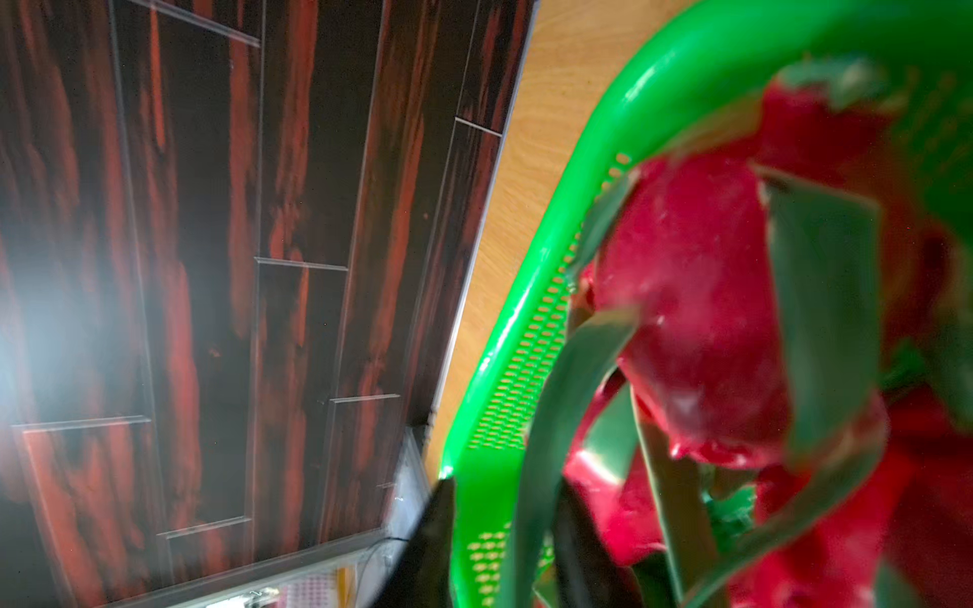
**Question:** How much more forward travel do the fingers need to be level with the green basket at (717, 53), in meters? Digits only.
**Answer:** 0.096

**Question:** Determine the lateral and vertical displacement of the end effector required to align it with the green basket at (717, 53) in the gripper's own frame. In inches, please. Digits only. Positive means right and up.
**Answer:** 3.4, 4.3

